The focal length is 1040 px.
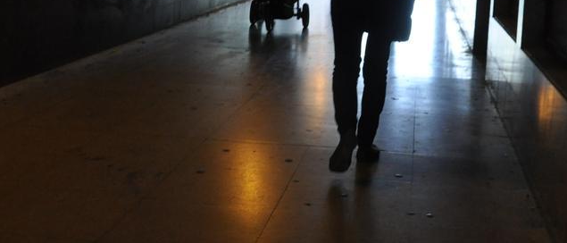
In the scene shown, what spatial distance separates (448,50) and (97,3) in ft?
12.3

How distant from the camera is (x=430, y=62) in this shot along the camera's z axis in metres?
9.92

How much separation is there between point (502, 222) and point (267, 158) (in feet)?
4.95

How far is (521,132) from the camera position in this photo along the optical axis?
560 cm

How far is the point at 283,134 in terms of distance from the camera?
20.3ft

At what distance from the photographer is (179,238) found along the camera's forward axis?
4.13 metres

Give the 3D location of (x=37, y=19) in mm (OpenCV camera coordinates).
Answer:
(-1895, -794, 8164)

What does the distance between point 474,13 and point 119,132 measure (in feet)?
19.7

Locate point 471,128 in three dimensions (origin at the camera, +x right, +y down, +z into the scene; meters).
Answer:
(1.20, 0.04, 6.55)

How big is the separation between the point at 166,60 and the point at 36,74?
1.51 metres

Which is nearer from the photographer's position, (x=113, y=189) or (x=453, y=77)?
(x=113, y=189)

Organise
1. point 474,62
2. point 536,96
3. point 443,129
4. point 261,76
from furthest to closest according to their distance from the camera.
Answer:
point 474,62 → point 261,76 → point 443,129 → point 536,96

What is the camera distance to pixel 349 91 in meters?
5.33

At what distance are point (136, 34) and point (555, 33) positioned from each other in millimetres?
6082

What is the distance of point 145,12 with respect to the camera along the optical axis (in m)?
11.4

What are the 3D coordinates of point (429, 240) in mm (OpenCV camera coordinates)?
(591, 481, 4190)

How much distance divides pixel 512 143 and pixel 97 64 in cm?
424

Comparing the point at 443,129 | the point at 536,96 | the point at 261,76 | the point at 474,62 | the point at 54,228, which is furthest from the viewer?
the point at 474,62

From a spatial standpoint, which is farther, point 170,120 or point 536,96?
point 170,120

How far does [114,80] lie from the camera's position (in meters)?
8.13

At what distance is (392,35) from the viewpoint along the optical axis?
5233mm

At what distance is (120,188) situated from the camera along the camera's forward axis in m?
4.87
